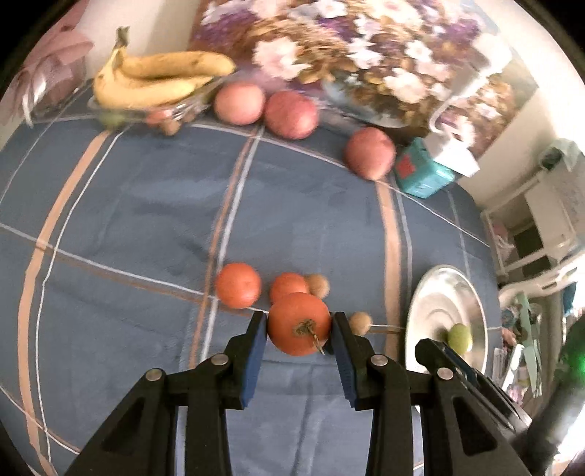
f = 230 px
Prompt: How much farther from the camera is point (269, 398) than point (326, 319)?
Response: Point (269, 398) is farther by 53mm.

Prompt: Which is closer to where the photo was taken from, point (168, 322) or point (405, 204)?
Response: That would be point (168, 322).

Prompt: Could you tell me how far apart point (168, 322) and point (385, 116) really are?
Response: The distance is about 405mm.

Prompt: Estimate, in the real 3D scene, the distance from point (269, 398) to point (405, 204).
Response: Around 325mm.

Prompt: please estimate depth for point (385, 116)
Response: 296mm from the camera.

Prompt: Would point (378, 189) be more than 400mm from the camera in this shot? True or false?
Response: False

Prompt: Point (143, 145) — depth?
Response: The depth is 206mm.

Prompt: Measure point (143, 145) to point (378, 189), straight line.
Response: I'd say 330mm.

